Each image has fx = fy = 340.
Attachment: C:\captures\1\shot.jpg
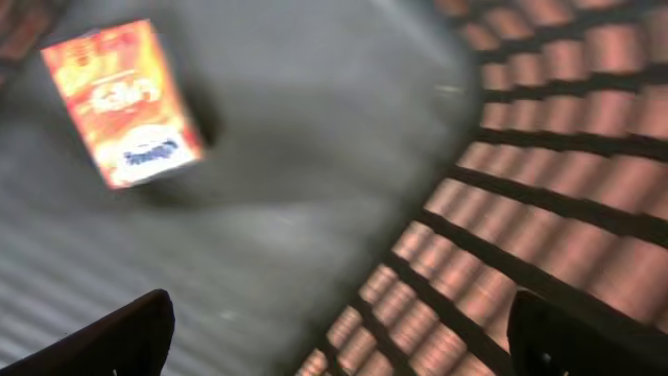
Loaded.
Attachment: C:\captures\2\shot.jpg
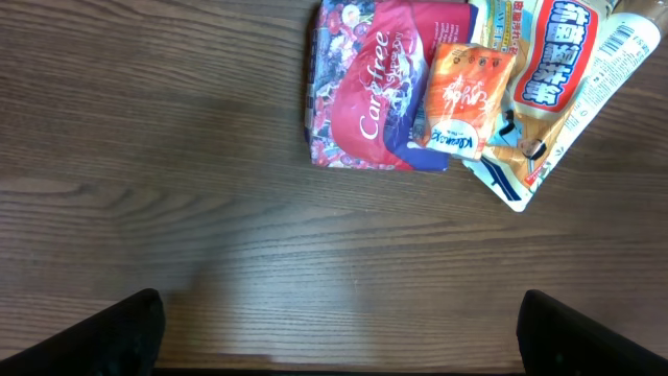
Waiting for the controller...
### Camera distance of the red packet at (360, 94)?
Its depth is about 253 millimetres.

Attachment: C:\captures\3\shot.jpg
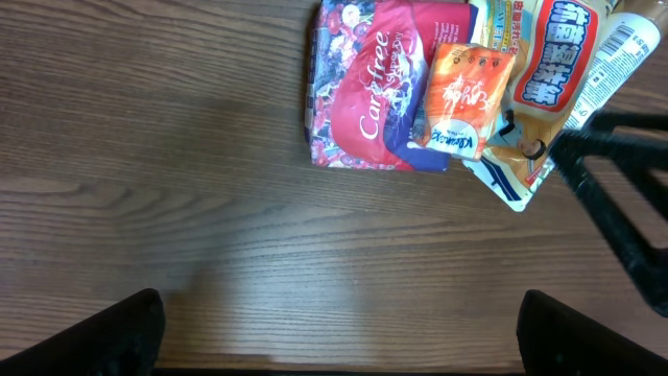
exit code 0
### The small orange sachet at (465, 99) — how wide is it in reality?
51 millimetres

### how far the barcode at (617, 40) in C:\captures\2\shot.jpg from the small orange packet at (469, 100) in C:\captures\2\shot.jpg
The distance is about 167 millimetres.

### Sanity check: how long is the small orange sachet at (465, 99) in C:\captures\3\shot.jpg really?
About 74 millimetres, I think.

